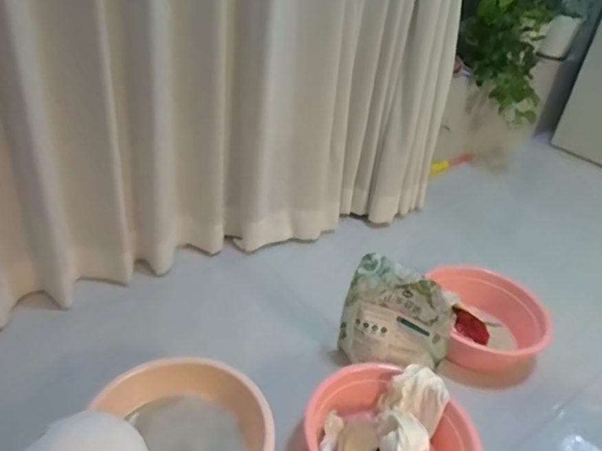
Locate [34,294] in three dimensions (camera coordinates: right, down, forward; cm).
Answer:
(-62.3, 16.2, 117.8)

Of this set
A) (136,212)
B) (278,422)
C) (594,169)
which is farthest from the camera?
(594,169)

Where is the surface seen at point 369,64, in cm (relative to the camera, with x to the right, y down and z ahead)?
(18.9, -45.1, 145.0)

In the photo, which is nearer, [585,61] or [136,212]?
[136,212]

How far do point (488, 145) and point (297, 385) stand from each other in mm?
1463

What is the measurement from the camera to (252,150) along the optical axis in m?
1.354

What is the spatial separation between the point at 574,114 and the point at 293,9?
5.614 ft

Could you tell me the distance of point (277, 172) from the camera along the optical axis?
1406 mm

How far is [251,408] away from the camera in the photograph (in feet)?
3.247

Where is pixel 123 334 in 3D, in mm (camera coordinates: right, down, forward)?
(-436, 268, 1244)

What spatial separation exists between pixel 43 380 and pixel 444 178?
1976 mm

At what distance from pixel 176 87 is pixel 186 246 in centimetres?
41.4

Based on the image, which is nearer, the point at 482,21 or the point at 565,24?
the point at 482,21

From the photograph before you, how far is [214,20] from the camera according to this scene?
121.1cm

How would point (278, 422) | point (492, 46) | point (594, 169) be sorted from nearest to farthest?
1. point (278, 422)
2. point (492, 46)
3. point (594, 169)

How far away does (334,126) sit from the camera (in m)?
1.431

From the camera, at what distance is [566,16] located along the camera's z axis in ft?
7.563

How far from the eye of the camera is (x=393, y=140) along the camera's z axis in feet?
5.060

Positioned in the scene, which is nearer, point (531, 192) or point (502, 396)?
point (502, 396)

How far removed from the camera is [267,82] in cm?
131.7

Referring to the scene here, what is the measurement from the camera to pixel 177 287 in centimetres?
132.2

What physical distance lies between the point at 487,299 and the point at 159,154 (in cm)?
91.1

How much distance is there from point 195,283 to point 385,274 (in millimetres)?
540
